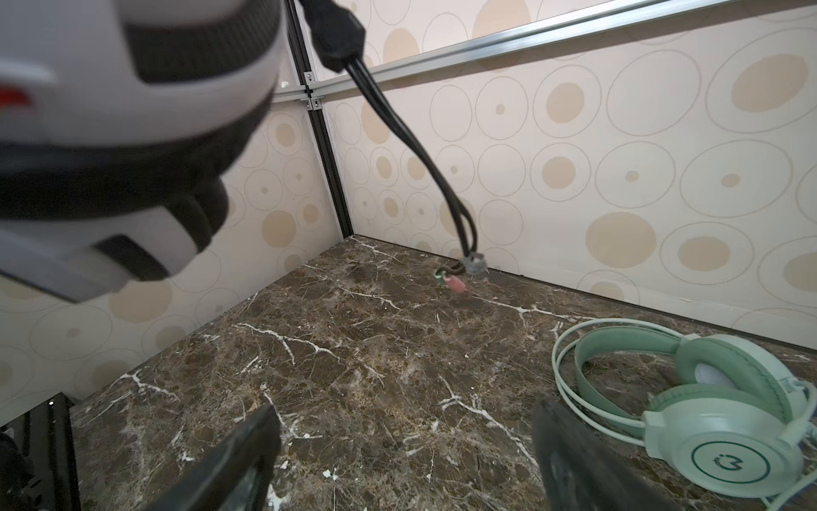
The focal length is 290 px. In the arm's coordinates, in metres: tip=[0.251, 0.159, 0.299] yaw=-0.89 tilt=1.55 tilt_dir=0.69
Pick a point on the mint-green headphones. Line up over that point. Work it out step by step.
Mint-green headphones: pixel (727, 424)
Spot straight below the gripper: below the picture
Error right in the picture ≈ 0.265 m
Error up in the picture ≈ 0.098 m
Picture right, in the arm's axes = (cos(yaw), sin(yaw)) = (cos(-0.89), sin(-0.89)) = (0.629, -0.777)
Picture up, in the arm's axes = (-sin(yaw), cos(yaw)) = (0.777, 0.629)
Move = error right × picture right + error up × picture up = 0.265 × (0.629, -0.777) + 0.098 × (0.777, 0.629) = (0.243, -0.144) m
Goal = tip + move = (0.251, 0.159) + (0.243, -0.144) = (0.494, 0.015) m
Distance to move = √(0.243² + (-0.144)²) = 0.282 m
Lined up before the move (within 0.02 m)? 0.282 ≥ 0.02, so no
